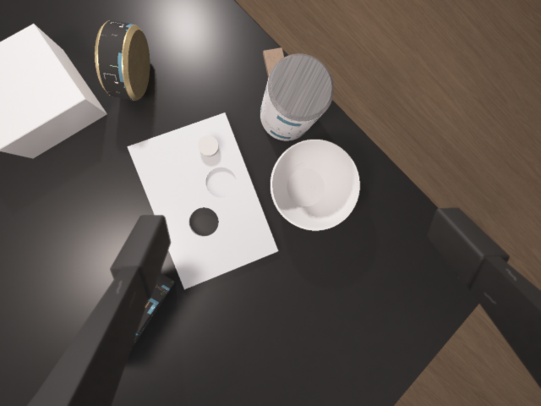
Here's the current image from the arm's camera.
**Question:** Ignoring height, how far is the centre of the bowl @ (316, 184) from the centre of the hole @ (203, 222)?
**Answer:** 15.2 cm

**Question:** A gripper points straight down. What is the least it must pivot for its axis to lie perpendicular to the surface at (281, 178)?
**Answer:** 47 degrees

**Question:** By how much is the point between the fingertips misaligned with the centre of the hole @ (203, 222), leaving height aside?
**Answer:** 7.0 cm

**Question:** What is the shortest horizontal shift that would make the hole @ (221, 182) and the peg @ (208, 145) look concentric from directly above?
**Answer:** 5.1 cm

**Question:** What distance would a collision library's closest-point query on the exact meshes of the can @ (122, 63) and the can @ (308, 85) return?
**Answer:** 15.5 cm

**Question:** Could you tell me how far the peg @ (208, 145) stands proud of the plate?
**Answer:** 1.2 cm

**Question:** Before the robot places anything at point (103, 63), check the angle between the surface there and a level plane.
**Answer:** 29 degrees

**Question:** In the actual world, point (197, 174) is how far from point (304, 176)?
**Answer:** 15.1 cm

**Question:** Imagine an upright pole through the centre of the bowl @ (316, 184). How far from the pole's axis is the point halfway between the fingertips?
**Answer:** 8.2 cm

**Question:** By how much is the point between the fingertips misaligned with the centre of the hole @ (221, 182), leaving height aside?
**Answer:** 5.9 cm

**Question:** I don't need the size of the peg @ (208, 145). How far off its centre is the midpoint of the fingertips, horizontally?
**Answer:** 10.6 cm

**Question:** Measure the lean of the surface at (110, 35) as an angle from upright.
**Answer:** 76 degrees

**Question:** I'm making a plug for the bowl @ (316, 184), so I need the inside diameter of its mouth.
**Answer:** 11.1 cm

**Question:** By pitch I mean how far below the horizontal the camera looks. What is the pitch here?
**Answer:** 83 degrees

